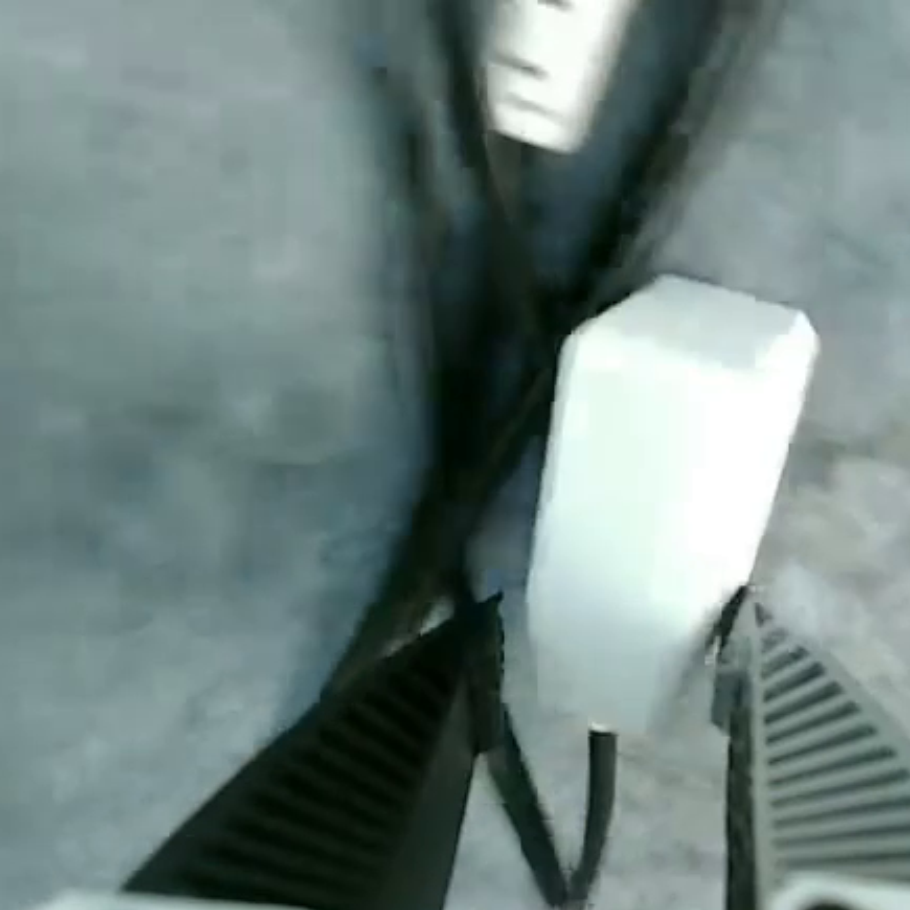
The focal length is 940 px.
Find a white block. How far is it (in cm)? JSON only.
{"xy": [662, 480], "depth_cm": 11.7}
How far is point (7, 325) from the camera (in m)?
0.131
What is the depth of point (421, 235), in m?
0.130
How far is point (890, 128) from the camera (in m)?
0.126
